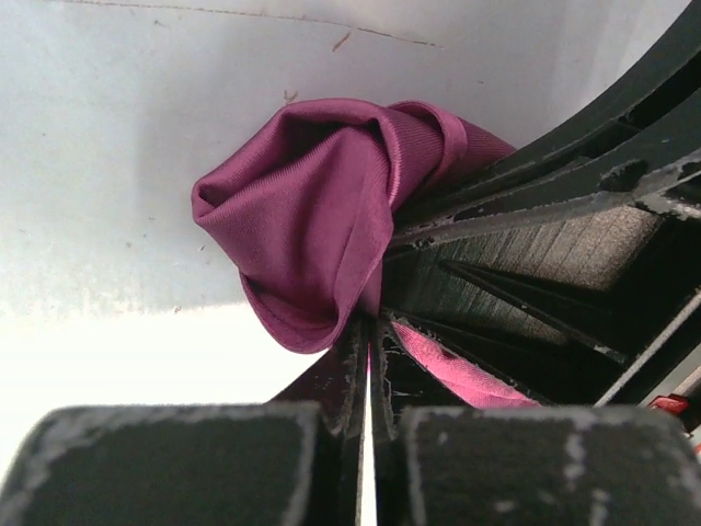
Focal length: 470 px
The spot at (66,361) or the spot at (587,346), farther from camera?
the spot at (66,361)

From the spot at (370,114), how far is the spot at (688,70) (metres)?
0.068 metres

what depth is the spot at (688,70) at
[metres]
0.093 metres

Between the spot at (595,71) and the spot at (370,114), which is nearer the lens?
the spot at (370,114)

Need depth of the spot at (338,251) from the camera. [metres]
0.126 metres

Estimate depth: the spot at (89,331). [metres]
0.130 metres

